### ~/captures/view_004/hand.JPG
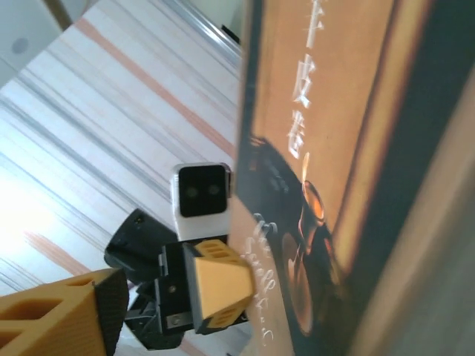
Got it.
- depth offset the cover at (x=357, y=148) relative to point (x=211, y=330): -110 millimetres
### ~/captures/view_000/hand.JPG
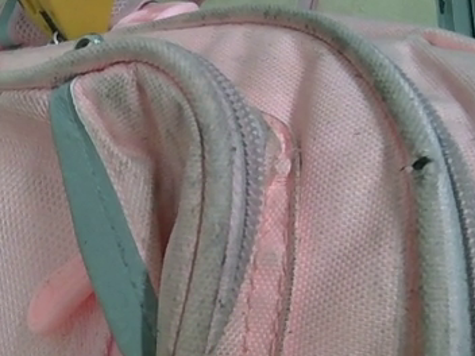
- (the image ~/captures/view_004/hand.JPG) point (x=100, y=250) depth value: 775 millimetres
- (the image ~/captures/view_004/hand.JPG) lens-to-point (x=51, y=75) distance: 790 millimetres
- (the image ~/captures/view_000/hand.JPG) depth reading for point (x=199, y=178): 92 millimetres
